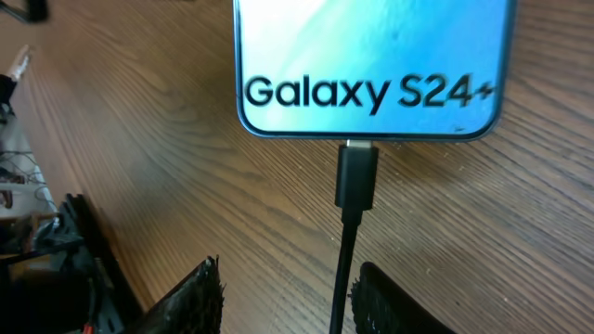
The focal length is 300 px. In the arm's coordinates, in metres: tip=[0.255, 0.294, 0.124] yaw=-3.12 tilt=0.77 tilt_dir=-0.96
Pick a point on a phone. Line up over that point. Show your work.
Phone: at (378, 70)
Where the gripper would land: (385, 246)
Error right in the image ≈ 0.031 m, ignoring height (the point only appears left of the landing spot because of the viewpoint)
Error up in the image ≈ 0.057 m
Image right, in the arm's axes = (cos(yaw), sin(yaw)) = (cos(-3.12), sin(-3.12)) = (-1.000, -0.022)
Image up, in the arm's axes = (-sin(yaw), cos(yaw)) = (0.022, -1.000)
Move = error right × image right + error up × image up = 0.031 × (-1.000, -0.022) + 0.057 × (0.022, -1.000) = (-0.030, -0.058) m
Goal = tip + move = (0.255, 0.294) + (-0.030, -0.058) = (0.225, 0.236) m
Distance to move = √((-0.030)² + (-0.058)²) = 0.065 m
Lined up already (within 0.02 m)? 0.065 ≥ 0.02, so no
